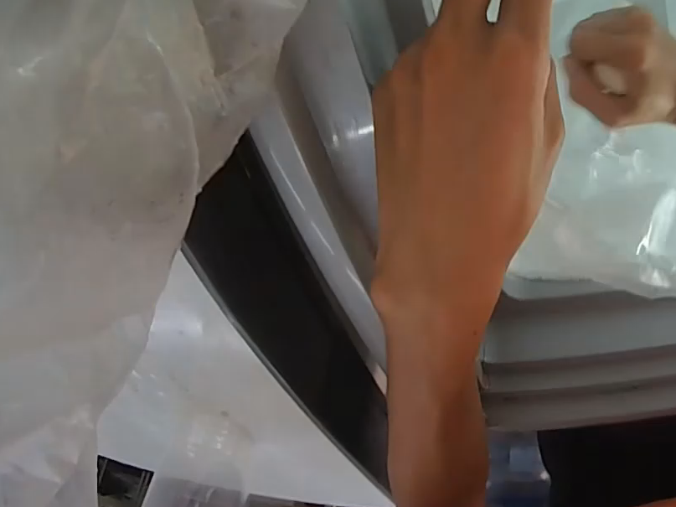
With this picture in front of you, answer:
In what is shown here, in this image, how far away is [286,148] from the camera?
19.4 cm

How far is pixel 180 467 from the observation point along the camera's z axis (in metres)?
0.319

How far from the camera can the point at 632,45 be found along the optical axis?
0.764 ft

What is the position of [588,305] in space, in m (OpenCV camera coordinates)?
(0.167, 0.038, 0.318)

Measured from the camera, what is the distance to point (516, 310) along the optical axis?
327 millimetres

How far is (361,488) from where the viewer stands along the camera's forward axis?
361 millimetres

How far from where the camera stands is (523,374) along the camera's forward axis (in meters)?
0.297

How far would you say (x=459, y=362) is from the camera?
0.641 ft

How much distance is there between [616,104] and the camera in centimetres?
26.3

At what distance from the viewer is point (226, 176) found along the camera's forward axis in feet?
1.044
